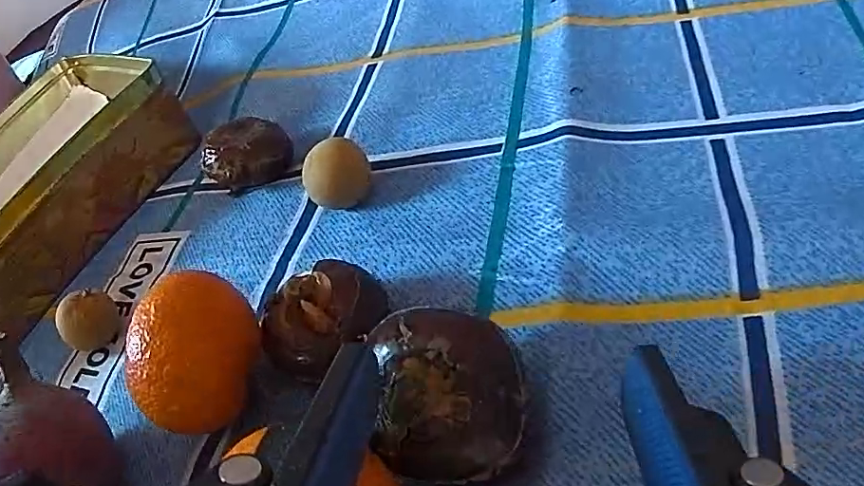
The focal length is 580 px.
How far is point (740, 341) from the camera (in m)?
0.141
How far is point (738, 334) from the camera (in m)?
0.142
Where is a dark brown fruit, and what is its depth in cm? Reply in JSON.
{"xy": [454, 383], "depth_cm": 12.3}
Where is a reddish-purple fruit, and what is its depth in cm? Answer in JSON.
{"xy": [43, 430], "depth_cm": 11.9}
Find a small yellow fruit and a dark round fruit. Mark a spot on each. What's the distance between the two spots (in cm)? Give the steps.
Small yellow fruit: at (338, 173), depth ~ 20.3 cm
Dark round fruit: at (249, 151), depth ~ 22.5 cm
Gap across the image ~ 4.7 cm
Depth gap = 22.5 - 20.3 = 2.2 cm
Straight-line distance = sqrt(gap across the image**2 + depth gap**2) = sqrt(4.7**2 + 2.2**2) = 5.2 cm
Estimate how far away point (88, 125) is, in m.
0.223
